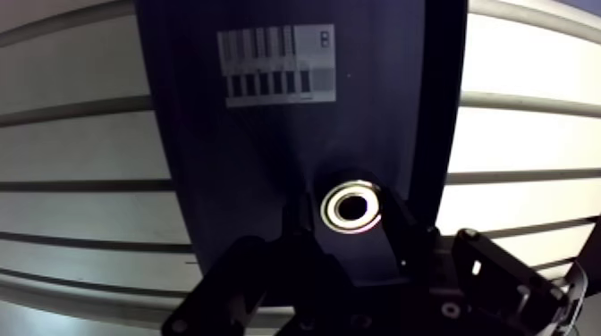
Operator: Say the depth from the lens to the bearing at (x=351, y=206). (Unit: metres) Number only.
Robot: 0.18
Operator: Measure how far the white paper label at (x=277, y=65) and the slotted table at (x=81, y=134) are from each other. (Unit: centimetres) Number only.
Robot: 12
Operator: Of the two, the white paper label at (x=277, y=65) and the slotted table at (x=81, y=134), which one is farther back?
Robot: slotted table
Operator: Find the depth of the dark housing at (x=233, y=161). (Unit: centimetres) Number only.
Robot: 17
